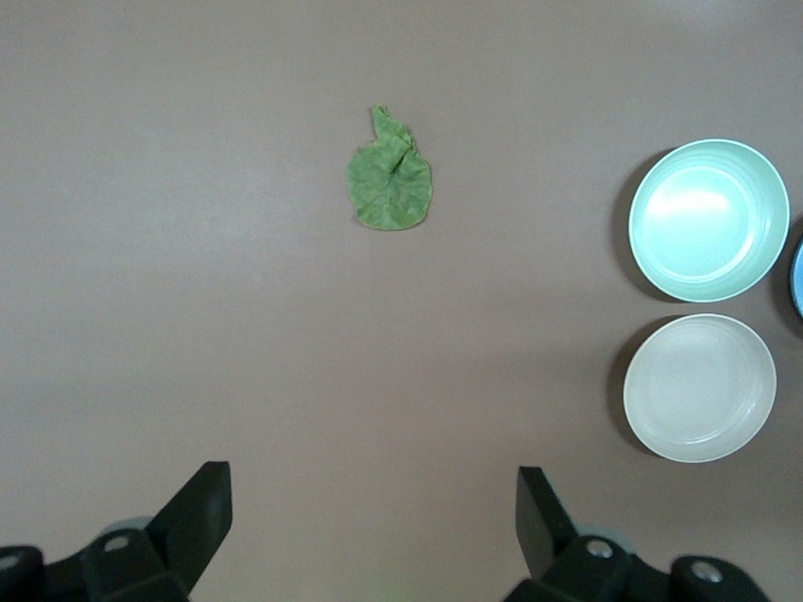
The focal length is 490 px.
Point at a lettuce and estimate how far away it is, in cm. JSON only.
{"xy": [390, 187], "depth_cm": 60.3}
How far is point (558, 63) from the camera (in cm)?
59.1
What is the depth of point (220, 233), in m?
0.611
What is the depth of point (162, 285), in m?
0.618
